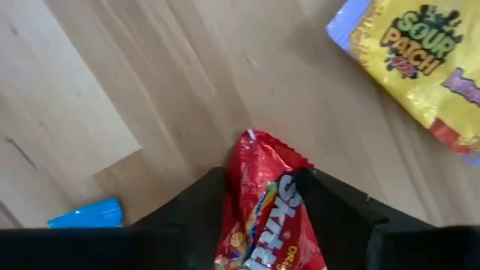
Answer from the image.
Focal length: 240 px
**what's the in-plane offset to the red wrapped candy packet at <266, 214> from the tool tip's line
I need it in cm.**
left by 0.2 centimeters and down by 0.7 centimeters

